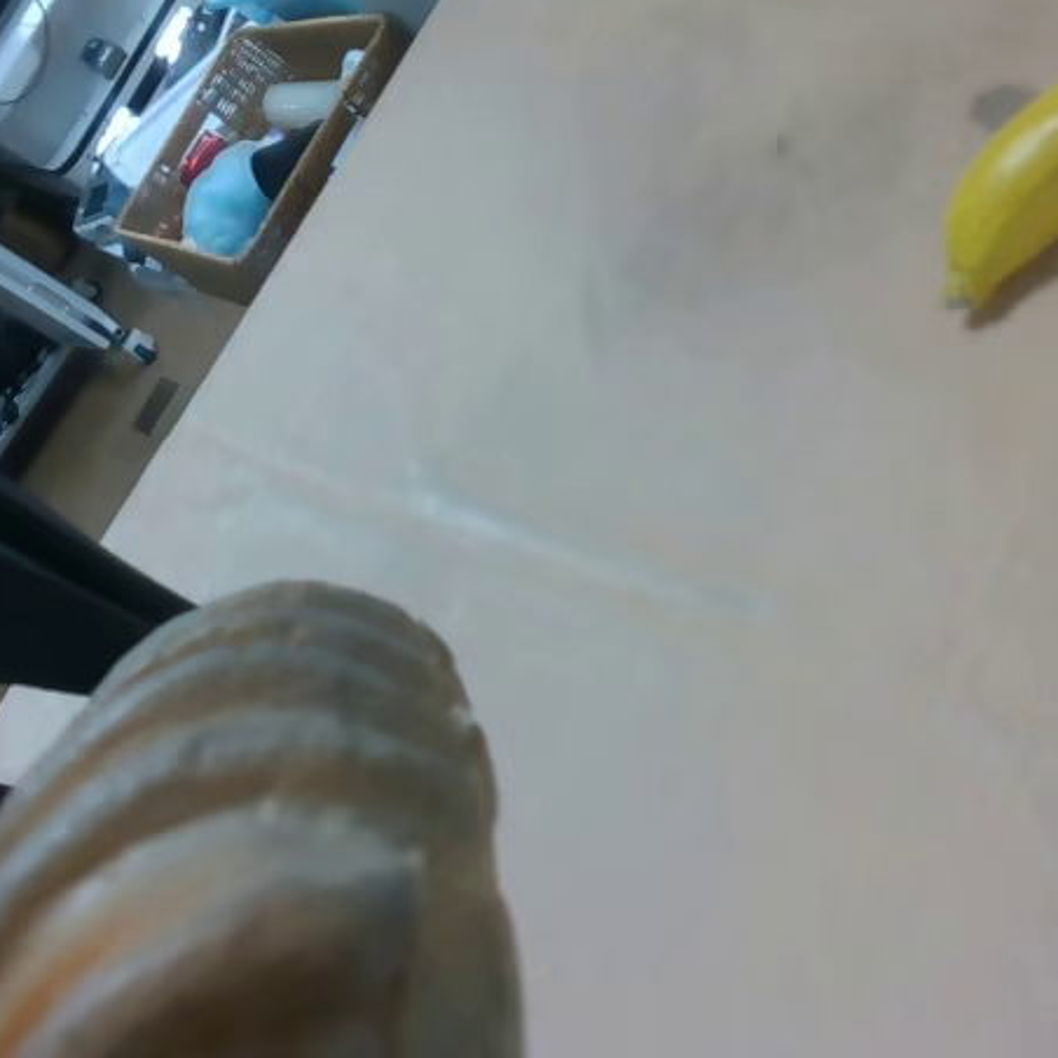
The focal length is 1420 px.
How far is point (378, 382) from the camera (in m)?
0.635
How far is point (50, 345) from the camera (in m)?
3.119
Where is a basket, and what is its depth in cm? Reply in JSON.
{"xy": [277, 52], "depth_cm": 138.3}
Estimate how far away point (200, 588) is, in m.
0.657
